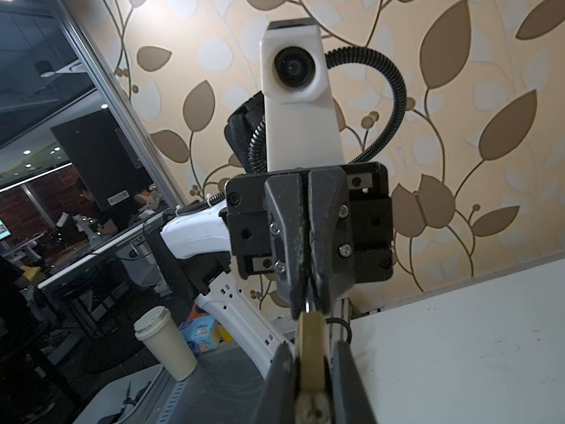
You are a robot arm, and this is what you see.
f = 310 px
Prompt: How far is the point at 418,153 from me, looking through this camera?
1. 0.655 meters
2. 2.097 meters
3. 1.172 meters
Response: 1.

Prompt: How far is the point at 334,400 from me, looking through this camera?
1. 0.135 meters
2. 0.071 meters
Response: 2.

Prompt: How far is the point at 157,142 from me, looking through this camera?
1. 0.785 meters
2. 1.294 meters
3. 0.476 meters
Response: 1.

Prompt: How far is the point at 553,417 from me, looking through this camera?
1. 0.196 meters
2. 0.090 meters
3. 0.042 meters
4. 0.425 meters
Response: 4.

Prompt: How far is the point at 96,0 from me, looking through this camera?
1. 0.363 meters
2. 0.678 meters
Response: 2.

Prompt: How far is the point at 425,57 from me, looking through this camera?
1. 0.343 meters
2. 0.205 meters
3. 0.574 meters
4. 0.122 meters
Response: 3.

